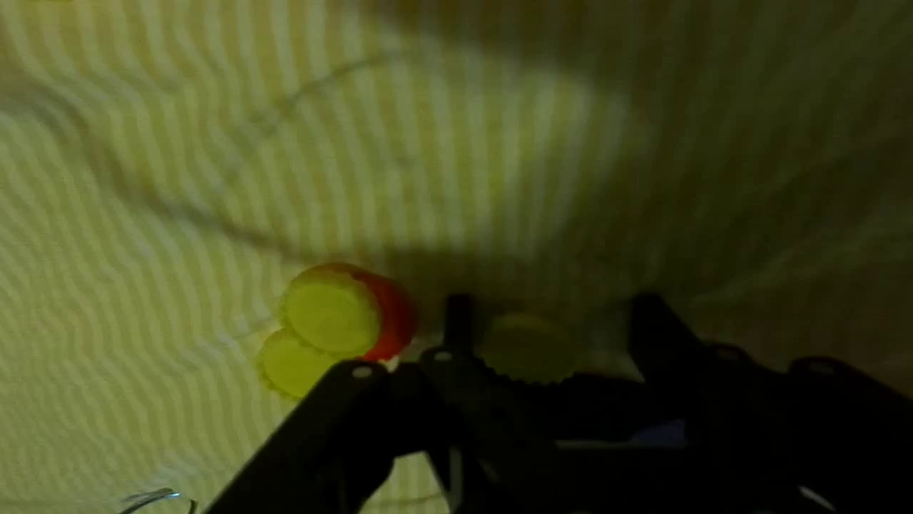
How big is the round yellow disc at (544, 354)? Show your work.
Actual size ≈ 3.4 cm
Edge pixels: (484, 331), (581, 369)
Apparent size = √((581 − 484)² + (369 − 331)²) = 104 px
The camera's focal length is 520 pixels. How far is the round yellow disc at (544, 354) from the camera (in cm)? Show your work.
Distance from the camera = focal length × actual size ÷ apparent size = 520 × 3.4 ÷ 104 = 17.0 cm
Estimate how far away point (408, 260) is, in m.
0.15
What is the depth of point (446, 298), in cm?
15.9
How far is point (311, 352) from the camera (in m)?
0.17
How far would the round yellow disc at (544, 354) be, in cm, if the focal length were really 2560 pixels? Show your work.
Distance from the camera = focal length × actual size ÷ apparent size = 2560 × 3.4 ÷ 104 = 83.7 cm
